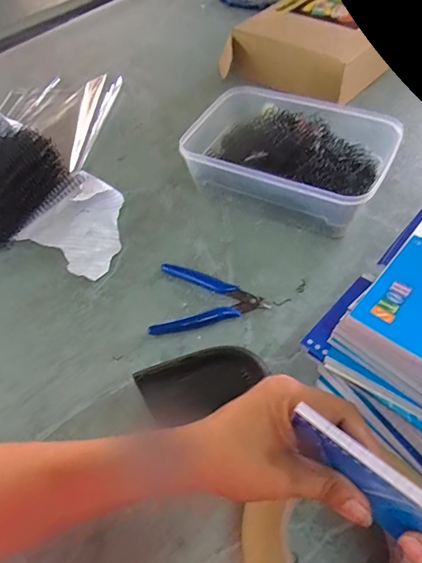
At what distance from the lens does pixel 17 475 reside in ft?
0.856

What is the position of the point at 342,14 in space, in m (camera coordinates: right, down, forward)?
(0.223, -0.452, 0.713)

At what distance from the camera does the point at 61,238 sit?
52.3 cm

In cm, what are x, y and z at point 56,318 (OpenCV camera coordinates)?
(-16.6, 3.9, 45.2)

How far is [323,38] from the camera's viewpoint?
0.634 meters

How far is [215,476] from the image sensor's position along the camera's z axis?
236 mm

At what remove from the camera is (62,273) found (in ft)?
1.619

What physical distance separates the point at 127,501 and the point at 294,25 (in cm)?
68.9

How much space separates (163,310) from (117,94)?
0.476 metres

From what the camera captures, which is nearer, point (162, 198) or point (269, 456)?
point (269, 456)

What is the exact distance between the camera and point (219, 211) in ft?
1.763

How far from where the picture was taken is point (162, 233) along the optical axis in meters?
0.520

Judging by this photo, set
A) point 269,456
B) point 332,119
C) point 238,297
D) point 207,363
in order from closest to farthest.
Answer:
point 269,456 < point 207,363 < point 238,297 < point 332,119

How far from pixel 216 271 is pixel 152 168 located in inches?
8.64

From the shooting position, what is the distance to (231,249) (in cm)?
49.4

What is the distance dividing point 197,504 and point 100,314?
21.4 centimetres

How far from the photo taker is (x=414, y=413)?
0.873ft

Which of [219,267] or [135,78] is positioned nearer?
[219,267]

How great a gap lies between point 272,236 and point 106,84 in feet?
1.524

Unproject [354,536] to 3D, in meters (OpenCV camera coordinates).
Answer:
(0.106, 0.188, 0.311)

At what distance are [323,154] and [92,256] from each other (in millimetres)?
304

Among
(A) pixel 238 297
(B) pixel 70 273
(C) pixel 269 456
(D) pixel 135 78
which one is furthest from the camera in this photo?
(D) pixel 135 78

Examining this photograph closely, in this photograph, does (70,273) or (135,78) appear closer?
(70,273)
